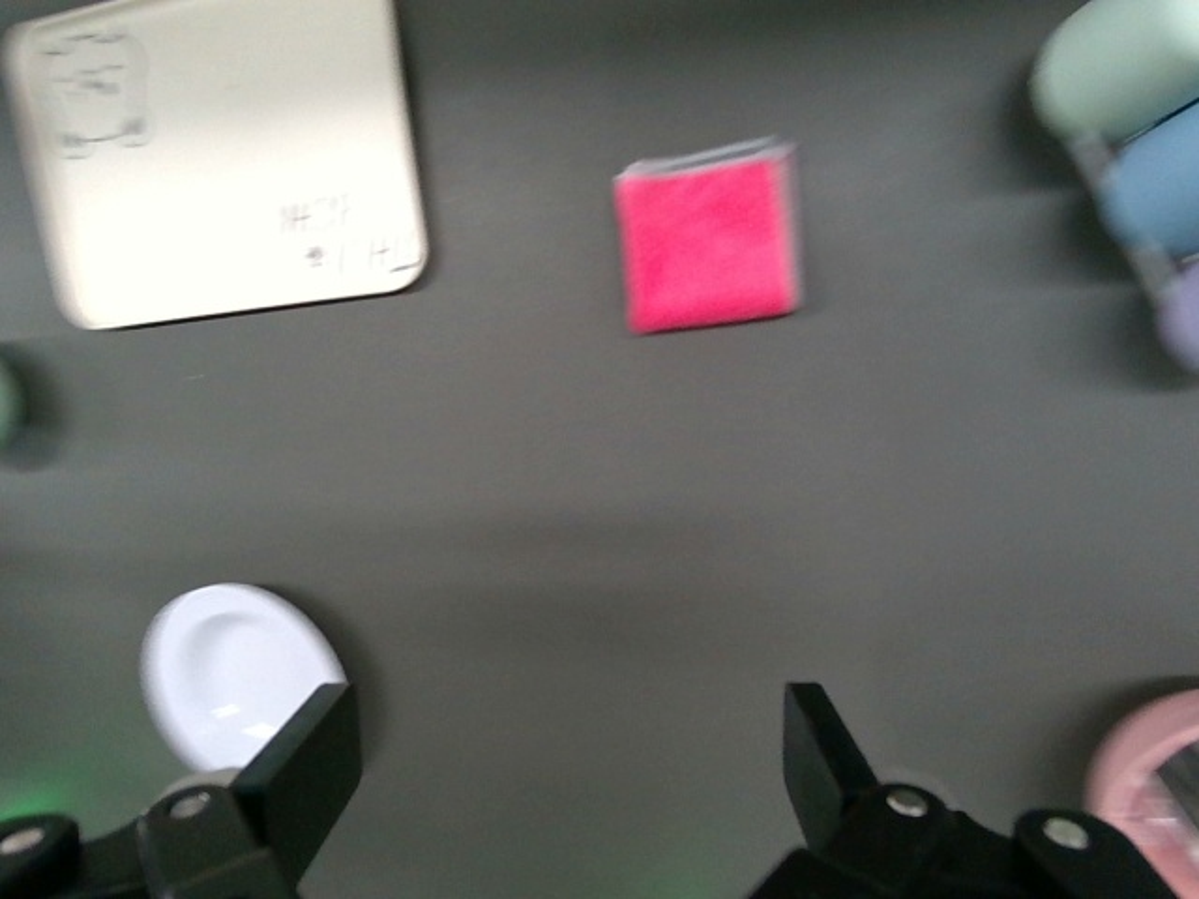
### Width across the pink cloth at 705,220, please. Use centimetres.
12.1 cm

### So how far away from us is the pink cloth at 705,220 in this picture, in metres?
0.515 m

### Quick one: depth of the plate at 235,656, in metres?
0.722 m

